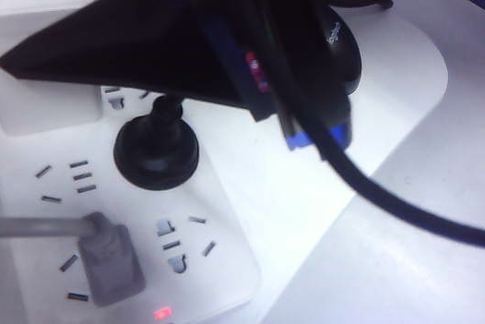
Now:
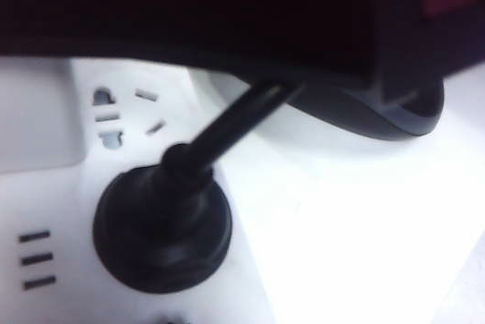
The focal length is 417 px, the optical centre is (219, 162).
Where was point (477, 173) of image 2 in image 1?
[373, 133]
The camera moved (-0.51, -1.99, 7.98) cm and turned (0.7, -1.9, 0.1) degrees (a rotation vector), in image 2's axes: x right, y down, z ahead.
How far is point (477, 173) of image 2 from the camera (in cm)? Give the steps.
Match in image 1: (373, 133)
Lens distortion: small
Corrected for the turn = (373, 133) rotated by (-0.7, 1.9, -0.1) degrees = (389, 137)
Disparity in x = 389 - 477 = -88 px
Pixels from centre = 389 - 219 = 170 px
Depth = (focal length * move right - pixels from centre * move ahead) / disparity = (417 * (-0.51) - 170 * 7.98) / (-88) = (-212.67 - 1356.6) / (-88) = -1569.27 / (-88) = 17.8 cm
